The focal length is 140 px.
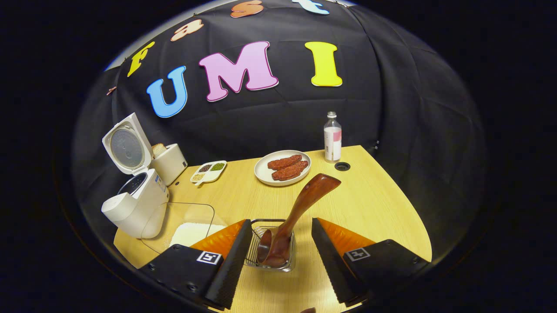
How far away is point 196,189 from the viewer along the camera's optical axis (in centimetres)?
45.8

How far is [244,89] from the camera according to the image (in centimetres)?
53.7

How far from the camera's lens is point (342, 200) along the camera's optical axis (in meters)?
0.298

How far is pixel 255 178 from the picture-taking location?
462 millimetres

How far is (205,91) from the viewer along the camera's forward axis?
52.6cm

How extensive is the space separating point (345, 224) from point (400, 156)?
603mm

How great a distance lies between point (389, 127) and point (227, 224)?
0.854 meters

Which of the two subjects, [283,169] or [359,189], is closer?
[359,189]

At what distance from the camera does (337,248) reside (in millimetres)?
76

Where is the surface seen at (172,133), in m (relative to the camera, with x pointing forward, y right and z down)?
(0.635, -0.640, -0.170)

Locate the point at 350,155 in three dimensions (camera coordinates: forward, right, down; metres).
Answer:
(0.466, 0.257, -0.012)

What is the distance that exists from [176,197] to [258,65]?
2.347 feet

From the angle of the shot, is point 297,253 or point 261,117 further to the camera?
point 261,117

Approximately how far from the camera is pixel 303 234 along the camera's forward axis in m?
0.241

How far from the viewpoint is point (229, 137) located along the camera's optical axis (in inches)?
26.06

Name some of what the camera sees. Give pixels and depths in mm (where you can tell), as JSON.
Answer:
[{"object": "tabletop", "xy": [374, 204], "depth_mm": 257}, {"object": "spoon", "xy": [290, 222]}, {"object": "wire holder", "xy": [272, 264]}, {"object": "cooker", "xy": [135, 204]}]

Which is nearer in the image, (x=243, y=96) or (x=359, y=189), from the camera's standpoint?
(x=359, y=189)

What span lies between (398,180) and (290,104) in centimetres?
73.4
